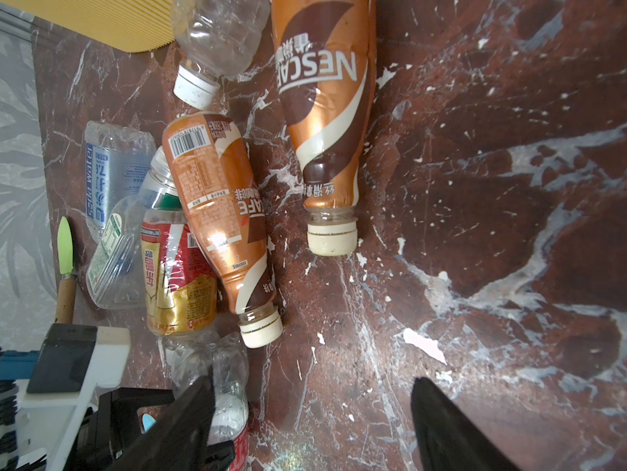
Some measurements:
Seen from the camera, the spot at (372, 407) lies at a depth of 7.2 inches.
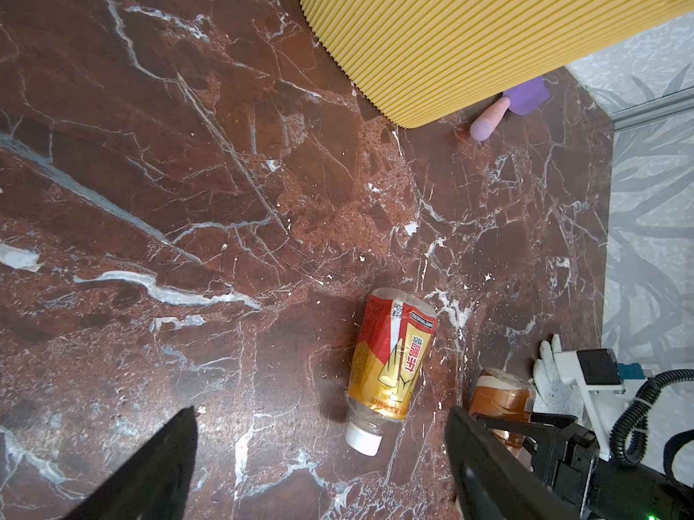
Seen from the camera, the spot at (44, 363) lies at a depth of 6.5 inches.
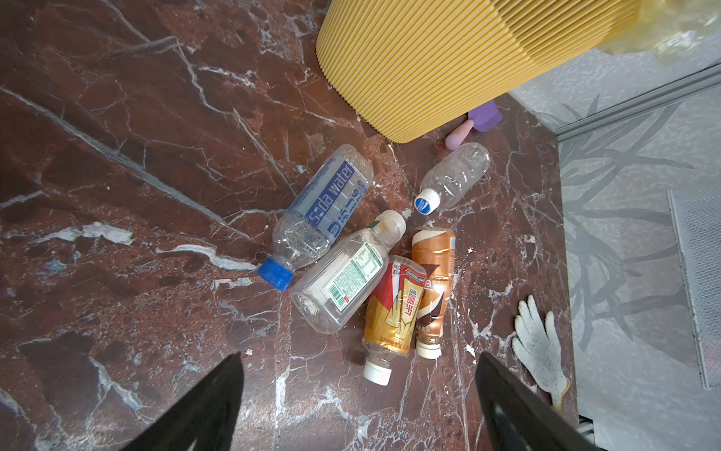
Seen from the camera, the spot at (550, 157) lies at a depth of 27.9 inches.
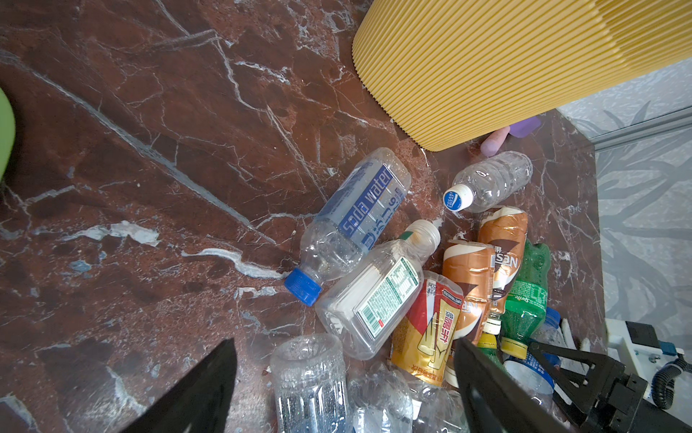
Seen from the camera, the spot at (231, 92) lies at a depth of 9.4 inches.
